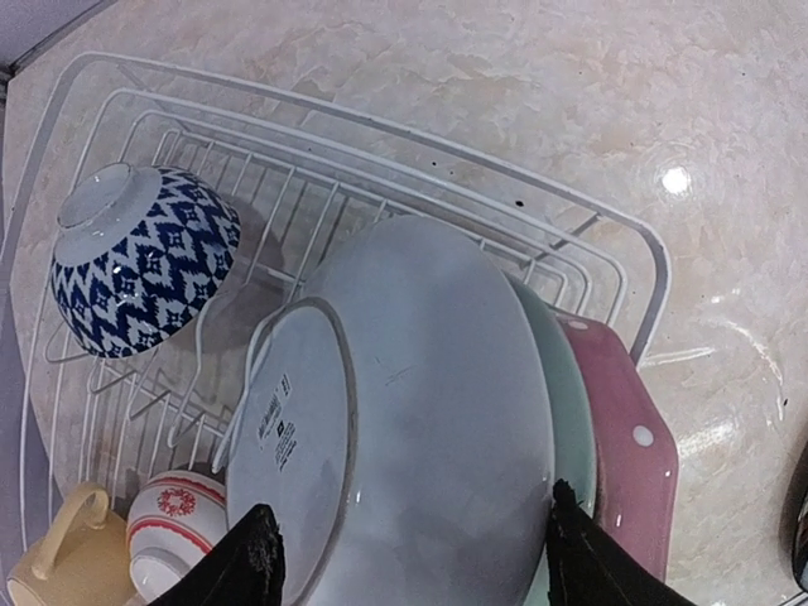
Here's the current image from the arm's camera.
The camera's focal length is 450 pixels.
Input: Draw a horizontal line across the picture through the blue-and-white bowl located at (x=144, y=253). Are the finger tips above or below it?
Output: In the picture, the finger tips are below the blue-and-white bowl located at (x=144, y=253).
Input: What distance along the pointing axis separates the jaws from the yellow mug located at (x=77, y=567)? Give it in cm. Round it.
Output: Estimated 5 cm.
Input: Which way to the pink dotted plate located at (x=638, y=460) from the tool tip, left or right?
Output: Right.
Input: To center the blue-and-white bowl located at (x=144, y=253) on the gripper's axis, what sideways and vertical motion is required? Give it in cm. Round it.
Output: Move the gripper 11 cm to the left and 3 cm up.
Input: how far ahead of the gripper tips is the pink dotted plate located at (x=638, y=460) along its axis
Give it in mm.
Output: Around 17 mm to go.
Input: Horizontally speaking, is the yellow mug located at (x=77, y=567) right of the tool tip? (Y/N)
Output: N
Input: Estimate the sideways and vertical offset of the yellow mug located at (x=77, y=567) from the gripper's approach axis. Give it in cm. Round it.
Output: To center the yellow mug located at (x=77, y=567) on the tool axis, the gripper moves 22 cm to the left and 16 cm down.
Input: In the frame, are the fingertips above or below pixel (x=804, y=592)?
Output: In the frame, the fingertips are above pixel (x=804, y=592).
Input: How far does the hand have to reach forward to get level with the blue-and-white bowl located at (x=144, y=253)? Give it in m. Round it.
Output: Around 0.10 m to go.
